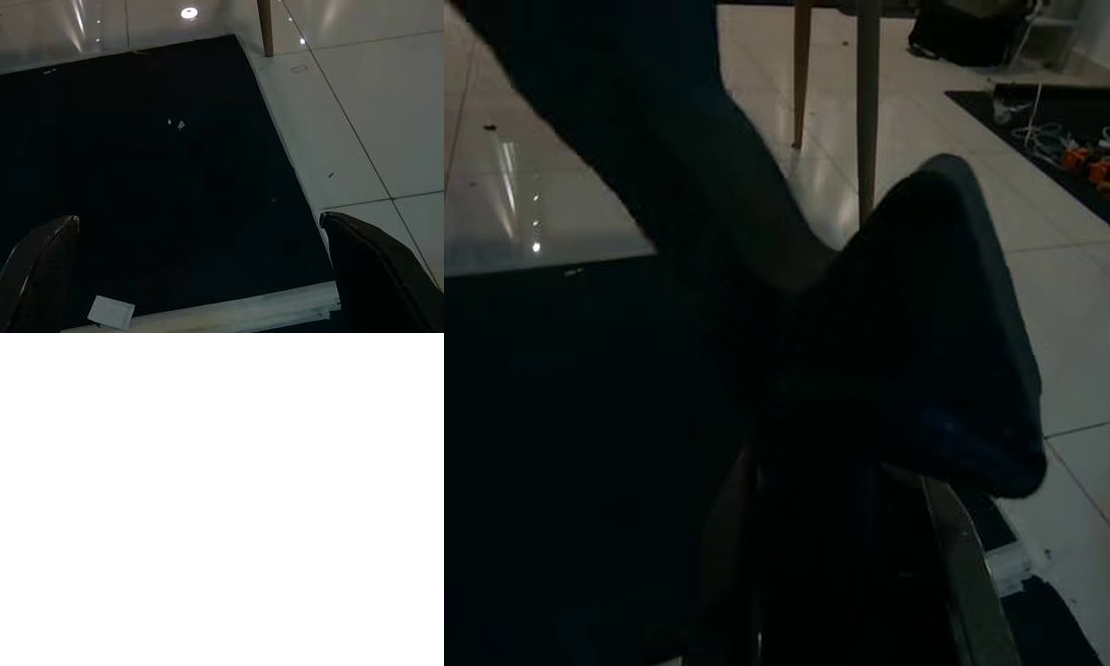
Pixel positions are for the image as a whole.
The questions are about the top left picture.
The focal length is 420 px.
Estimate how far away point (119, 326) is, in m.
0.82
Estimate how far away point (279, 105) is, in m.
1.16
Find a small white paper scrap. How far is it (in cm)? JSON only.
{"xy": [111, 313], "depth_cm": 83.9}
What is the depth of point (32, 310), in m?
0.08
